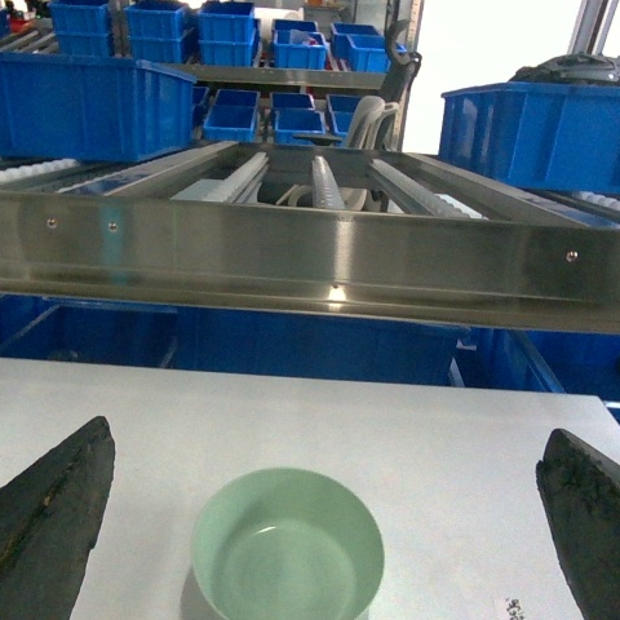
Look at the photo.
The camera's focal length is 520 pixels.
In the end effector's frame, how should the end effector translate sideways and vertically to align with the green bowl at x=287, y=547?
Left by 8 mm, down by 256 mm

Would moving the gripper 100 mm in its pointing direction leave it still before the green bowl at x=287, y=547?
Yes

